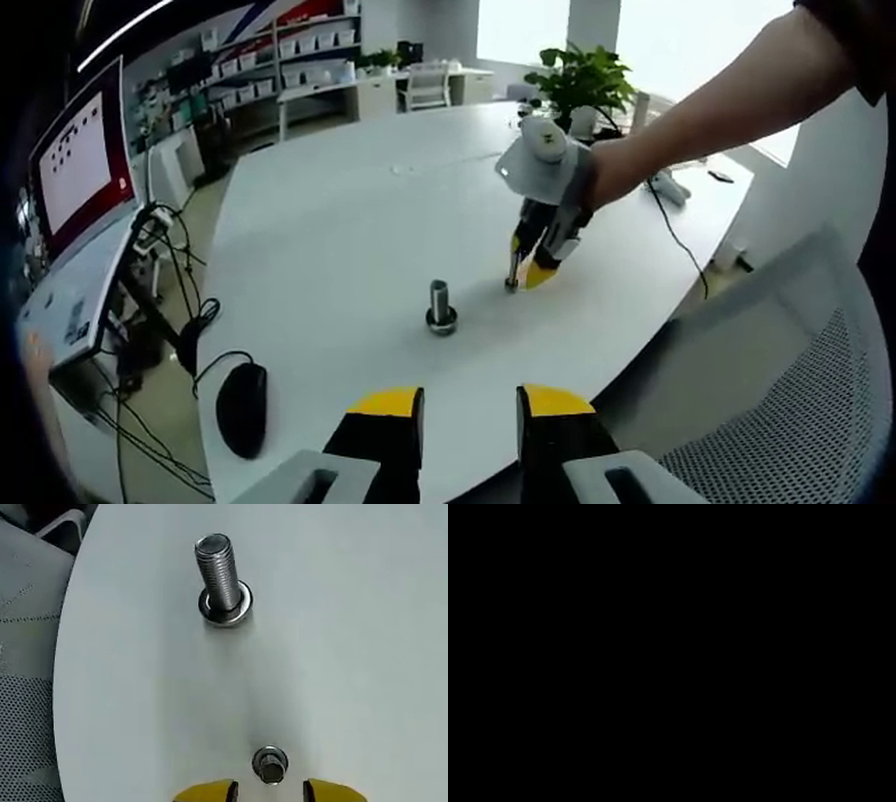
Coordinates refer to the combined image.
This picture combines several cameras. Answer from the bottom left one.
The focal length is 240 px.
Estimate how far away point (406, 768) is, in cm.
13.8
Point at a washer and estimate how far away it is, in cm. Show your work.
Pixel: (270, 765)
Opposite edges: (252, 765), (288, 765)
Apparent span = 288 − 252 = 36 px
Physical span ≈ 2.1 cm
Depth = focal length × physical span ÷ apparent span = 240 × 2.1 ÷ 36 = 14.0 cm
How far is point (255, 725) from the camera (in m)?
0.150
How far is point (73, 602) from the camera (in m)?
0.183
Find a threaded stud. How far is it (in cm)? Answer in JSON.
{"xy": [220, 578], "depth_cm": 13.0}
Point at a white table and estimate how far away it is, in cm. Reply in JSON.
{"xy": [426, 610], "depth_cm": 17.2}
